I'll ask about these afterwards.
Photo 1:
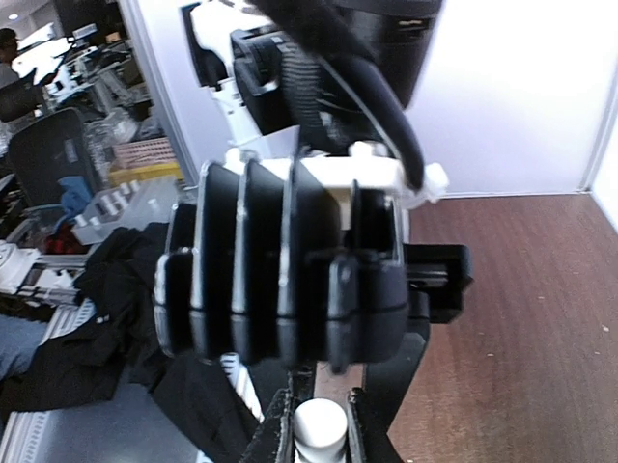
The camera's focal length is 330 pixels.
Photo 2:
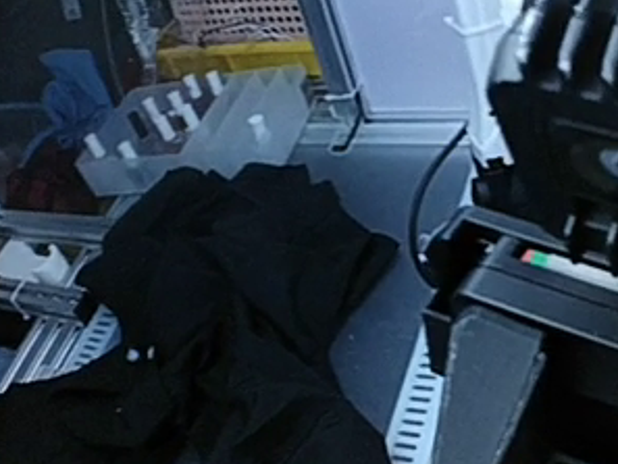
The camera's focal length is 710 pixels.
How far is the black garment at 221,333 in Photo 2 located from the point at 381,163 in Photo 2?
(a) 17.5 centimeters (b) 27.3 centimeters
b
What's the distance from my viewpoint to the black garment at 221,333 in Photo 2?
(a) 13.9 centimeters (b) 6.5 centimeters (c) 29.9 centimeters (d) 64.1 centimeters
d
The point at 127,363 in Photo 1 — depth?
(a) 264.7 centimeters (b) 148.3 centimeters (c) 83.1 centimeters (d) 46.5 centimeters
d
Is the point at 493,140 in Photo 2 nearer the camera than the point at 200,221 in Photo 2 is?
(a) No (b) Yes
b
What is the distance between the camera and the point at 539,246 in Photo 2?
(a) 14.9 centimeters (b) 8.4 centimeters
a
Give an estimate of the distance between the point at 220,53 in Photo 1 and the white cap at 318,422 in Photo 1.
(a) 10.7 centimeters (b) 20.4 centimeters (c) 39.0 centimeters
c
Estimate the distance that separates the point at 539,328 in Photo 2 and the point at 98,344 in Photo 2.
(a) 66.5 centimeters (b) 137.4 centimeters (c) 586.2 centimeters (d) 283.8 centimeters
a
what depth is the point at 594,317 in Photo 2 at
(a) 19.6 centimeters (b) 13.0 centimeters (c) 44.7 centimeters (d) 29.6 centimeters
b
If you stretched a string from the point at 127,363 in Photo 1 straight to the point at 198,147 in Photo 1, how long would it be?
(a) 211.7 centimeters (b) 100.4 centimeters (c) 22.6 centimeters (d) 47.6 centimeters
d
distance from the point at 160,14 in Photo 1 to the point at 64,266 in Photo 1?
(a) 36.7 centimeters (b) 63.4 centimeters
b
